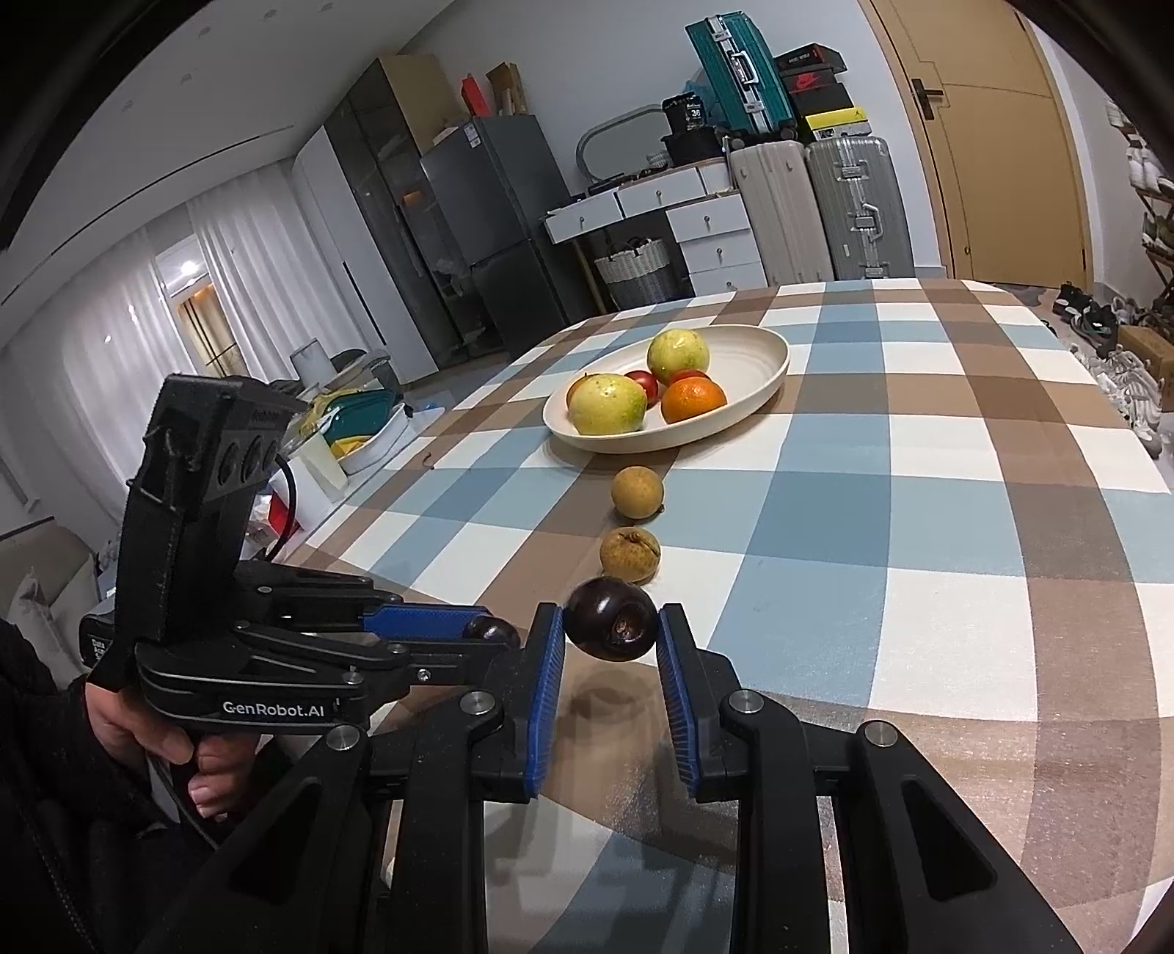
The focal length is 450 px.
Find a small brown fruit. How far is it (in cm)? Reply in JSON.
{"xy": [629, 551], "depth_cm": 19.4}
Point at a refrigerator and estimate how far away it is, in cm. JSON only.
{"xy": [495, 177], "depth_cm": 175.1}
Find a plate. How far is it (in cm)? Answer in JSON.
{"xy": [748, 356], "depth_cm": 35.3}
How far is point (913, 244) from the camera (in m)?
1.517
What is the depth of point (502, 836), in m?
0.126
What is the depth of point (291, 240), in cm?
244.9
